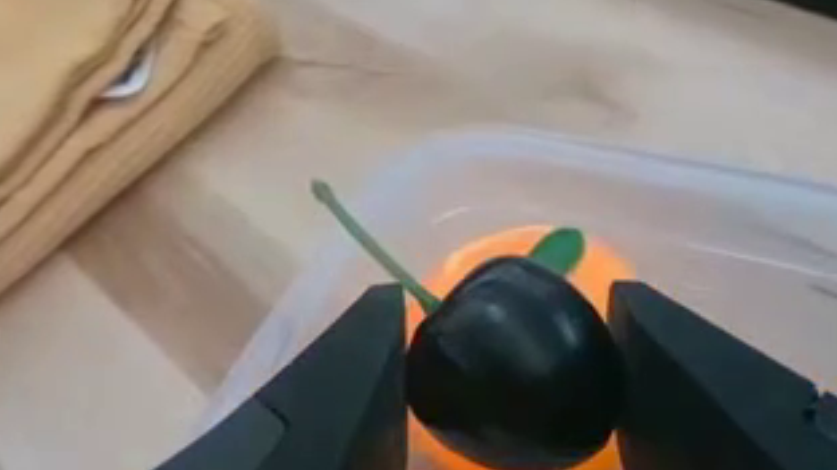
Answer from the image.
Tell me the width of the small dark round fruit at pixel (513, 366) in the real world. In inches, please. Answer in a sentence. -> The small dark round fruit at pixel (513, 366) has a width of 0.9 in.
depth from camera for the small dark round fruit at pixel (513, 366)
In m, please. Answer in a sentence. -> Seen from the camera, the small dark round fruit at pixel (513, 366) lies at a depth of 0.093 m.
